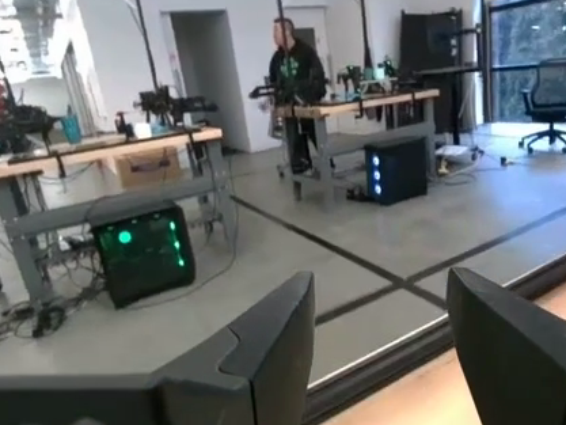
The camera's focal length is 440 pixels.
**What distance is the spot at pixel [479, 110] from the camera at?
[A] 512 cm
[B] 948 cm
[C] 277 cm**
[A]

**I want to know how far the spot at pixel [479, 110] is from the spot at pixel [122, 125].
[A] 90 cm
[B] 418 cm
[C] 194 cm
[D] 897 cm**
[B]

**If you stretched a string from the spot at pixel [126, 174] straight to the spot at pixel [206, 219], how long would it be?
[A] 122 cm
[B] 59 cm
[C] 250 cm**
[B]

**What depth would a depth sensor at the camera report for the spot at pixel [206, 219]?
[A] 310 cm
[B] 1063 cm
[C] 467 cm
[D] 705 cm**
[A]

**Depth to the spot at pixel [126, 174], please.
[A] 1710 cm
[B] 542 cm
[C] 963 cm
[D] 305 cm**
[D]

